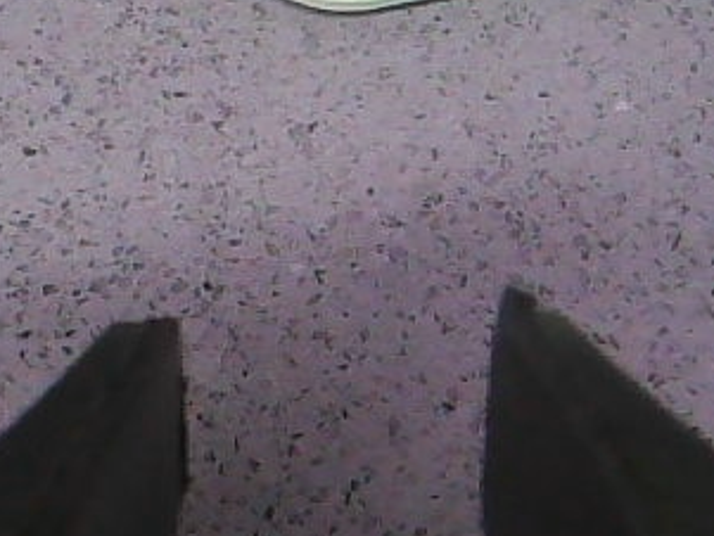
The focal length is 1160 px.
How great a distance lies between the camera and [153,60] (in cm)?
28.1

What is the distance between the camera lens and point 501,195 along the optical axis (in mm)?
279

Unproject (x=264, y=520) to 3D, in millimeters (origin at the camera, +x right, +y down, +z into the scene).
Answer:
(-20, 53, 255)

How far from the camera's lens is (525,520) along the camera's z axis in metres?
0.105

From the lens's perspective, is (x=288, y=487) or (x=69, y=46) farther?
(x=69, y=46)

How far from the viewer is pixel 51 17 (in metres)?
0.282

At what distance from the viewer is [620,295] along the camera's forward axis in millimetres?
275

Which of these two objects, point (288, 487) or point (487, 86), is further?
point (487, 86)

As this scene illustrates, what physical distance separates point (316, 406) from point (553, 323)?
0.504 ft

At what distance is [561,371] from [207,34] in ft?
0.660

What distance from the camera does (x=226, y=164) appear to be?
275 mm

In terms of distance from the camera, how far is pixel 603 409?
9.6cm

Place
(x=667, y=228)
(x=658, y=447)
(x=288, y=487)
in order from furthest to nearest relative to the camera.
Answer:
(x=667, y=228), (x=288, y=487), (x=658, y=447)

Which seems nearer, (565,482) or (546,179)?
(565,482)

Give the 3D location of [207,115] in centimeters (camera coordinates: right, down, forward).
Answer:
(-3.6, -3.7, 27.8)

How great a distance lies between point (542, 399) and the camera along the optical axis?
100 mm

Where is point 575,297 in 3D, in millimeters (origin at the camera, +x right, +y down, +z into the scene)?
(50, 7, 274)

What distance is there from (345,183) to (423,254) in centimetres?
2.5

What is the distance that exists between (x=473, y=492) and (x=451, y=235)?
58 mm

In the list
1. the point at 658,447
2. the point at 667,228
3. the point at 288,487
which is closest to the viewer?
the point at 658,447

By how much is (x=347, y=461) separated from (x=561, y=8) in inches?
4.94

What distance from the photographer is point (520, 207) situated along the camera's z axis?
0.914 ft

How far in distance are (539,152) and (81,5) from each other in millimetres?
119
